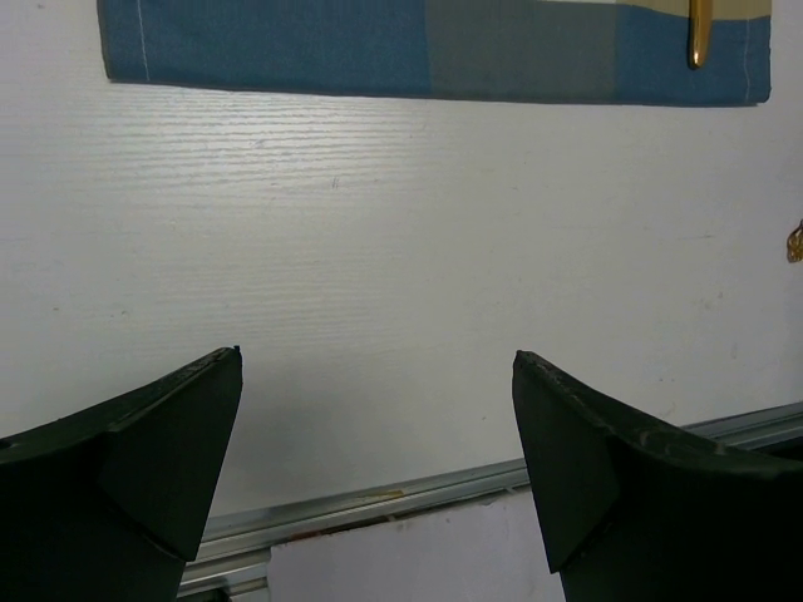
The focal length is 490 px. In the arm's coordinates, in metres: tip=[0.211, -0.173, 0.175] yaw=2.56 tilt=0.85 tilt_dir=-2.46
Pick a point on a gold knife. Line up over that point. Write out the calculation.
Gold knife: pixel (704, 21)
Going straight down, the gripper lands at: (296, 311)
Error right in the image ≈ 0.297 m
Error up in the image ≈ 0.209 m
Image right, in the arm's axes = (cos(yaw), sin(yaw)) = (cos(2.56), sin(2.56)) = (-0.836, 0.549)
Image up, in the arm's axes = (-sin(yaw), cos(yaw)) = (-0.549, -0.836)
Move = error right × image right + error up × image up = 0.297 × (-0.836, 0.549) + 0.209 × (-0.549, -0.836) = (-0.363, -0.012) m
New position = tip + move = (0.211, -0.173) + (-0.363, -0.012) = (-0.152, -0.185) m
Length of the move = √((-0.363)² + (-0.012)²) = 0.363 m
Lined up already (within 0.02 m)? 0.363 ≥ 0.02, so no
